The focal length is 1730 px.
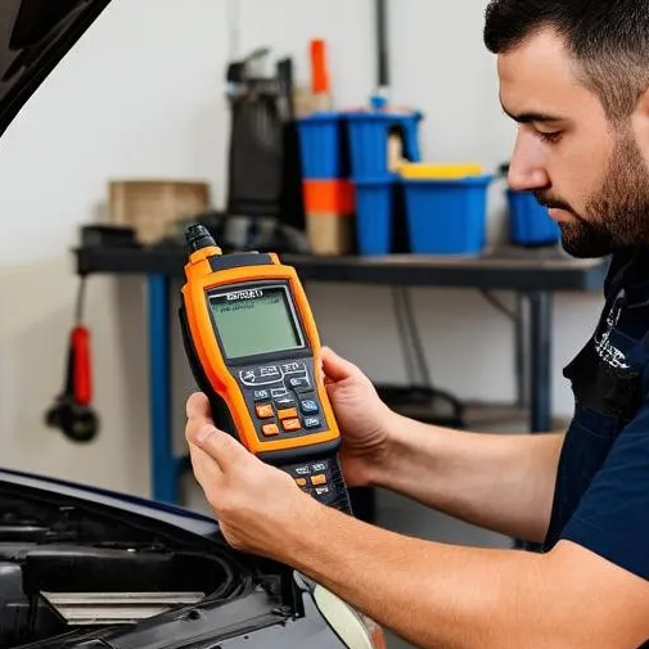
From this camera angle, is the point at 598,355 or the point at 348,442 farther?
the point at 348,442

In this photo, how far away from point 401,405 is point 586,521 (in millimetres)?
3381

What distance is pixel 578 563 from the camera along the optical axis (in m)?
1.36

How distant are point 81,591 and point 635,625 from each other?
1.14 meters

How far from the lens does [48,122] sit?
5.54 meters

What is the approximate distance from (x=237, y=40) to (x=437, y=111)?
2.38 feet

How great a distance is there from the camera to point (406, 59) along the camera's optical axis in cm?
514

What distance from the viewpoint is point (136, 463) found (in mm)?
5639

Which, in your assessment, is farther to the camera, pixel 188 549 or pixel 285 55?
pixel 285 55

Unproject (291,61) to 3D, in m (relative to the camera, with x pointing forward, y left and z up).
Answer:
(5.24, 0.10, 0.79)

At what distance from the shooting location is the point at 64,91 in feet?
18.1

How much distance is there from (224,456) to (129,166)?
402cm

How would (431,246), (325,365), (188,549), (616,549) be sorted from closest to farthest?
(616,549) → (325,365) → (188,549) → (431,246)

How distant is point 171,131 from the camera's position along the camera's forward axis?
549cm

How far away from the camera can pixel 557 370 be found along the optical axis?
16.1 feet

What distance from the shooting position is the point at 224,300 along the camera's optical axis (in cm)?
182

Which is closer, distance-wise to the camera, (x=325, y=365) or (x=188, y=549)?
(x=325, y=365)

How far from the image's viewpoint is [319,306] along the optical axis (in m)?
5.32

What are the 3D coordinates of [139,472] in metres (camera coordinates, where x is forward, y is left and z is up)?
(5.64, 0.61, -0.48)

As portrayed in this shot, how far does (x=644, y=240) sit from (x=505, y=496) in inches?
17.7

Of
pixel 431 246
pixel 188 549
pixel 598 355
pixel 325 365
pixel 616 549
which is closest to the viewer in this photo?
pixel 616 549

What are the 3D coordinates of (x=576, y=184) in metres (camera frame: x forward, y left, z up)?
(1.49, -0.22, 0.12)

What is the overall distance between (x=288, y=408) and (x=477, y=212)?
2857 mm
